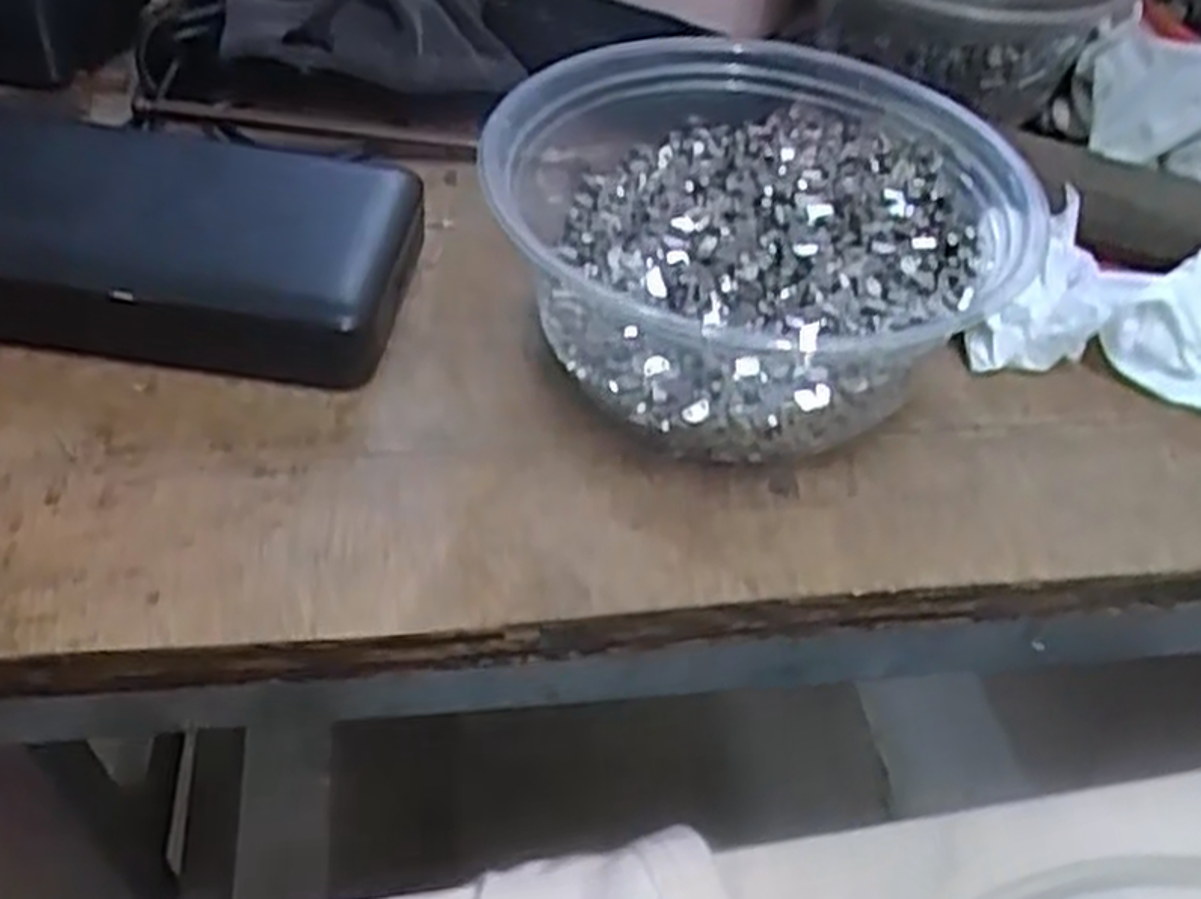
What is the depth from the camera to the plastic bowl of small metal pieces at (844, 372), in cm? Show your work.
Edges: (493, 212), (1049, 212)
Actual span across the line of sight ≈ 14.7 cm
Span in the image = 1049 − 493 = 556 px
Focal length ≈ 1190 px
Depth = focal length × actual span / span in the image = 1190 × 14.7 / 556 = 31.5 cm
